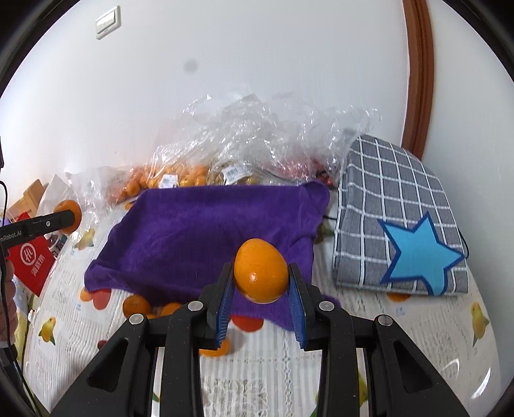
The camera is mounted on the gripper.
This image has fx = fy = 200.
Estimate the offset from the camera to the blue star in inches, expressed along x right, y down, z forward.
(9.1, 2.3, 8.3)

